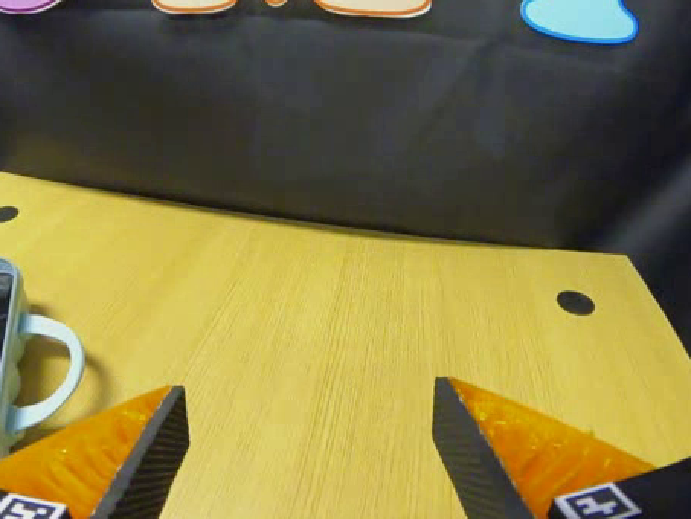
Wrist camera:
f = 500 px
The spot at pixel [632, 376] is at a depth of 20.6 inches.
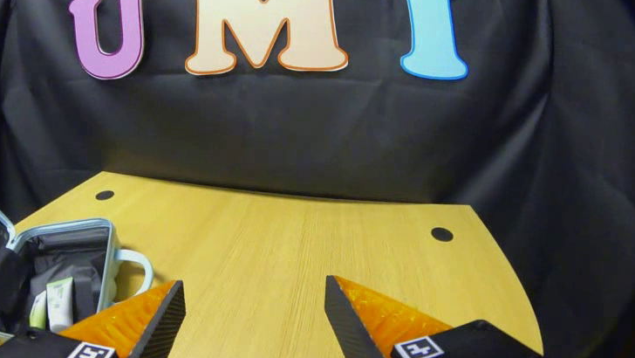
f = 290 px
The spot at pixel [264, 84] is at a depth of 23.9 inches.
